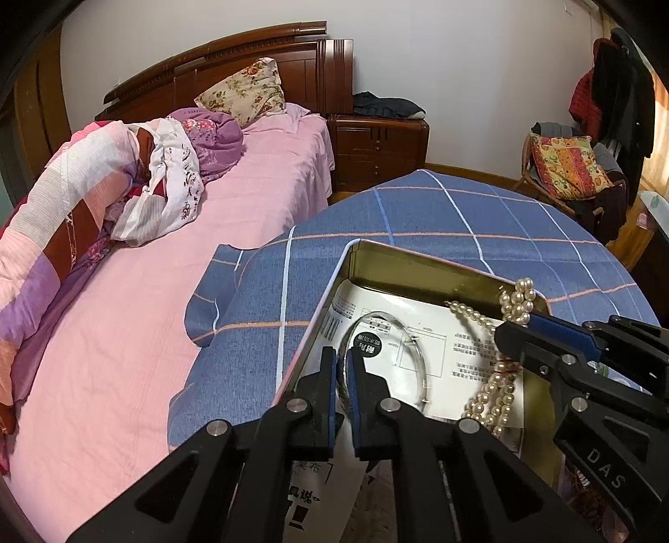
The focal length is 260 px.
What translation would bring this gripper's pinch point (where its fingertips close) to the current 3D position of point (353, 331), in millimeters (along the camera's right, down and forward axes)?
(11, -7, 37)

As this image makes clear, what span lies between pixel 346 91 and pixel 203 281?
128.3 centimetres

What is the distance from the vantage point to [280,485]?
0.156 ft

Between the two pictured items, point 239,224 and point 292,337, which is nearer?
point 292,337

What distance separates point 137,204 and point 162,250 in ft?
0.505

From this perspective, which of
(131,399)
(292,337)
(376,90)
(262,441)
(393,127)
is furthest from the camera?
(376,90)

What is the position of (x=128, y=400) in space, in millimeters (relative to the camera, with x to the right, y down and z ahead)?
(-296, 159, 250)

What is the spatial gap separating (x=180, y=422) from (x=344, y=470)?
0.104m

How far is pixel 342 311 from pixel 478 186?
0.945 feet

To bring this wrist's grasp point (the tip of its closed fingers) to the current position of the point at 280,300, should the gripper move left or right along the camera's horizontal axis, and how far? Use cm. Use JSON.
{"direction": "left", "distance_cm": 4.0}

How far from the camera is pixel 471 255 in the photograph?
22.0 centimetres

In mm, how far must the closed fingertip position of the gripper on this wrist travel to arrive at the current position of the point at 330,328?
34

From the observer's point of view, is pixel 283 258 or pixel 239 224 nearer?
pixel 283 258

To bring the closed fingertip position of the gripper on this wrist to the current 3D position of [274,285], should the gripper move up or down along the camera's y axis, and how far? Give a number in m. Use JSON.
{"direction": "up", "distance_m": 0.037}

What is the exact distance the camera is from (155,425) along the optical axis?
0.771ft

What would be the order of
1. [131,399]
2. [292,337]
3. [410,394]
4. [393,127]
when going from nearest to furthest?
1. [410,394]
2. [292,337]
3. [131,399]
4. [393,127]

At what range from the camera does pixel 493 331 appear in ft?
0.522

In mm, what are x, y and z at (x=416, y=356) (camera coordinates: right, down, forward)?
(52, 44, 158)

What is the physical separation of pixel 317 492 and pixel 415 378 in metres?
0.089

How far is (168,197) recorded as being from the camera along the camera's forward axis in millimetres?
485

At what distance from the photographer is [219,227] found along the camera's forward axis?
512 millimetres

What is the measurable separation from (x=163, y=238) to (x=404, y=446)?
0.621 meters

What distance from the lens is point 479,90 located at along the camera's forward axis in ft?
3.685

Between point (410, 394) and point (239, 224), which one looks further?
point (239, 224)

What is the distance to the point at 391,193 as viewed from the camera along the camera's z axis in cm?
27.7

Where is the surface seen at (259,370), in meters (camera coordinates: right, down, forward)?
(-0.048, 0.050, 0.147)

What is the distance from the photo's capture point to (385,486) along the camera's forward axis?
0.104m
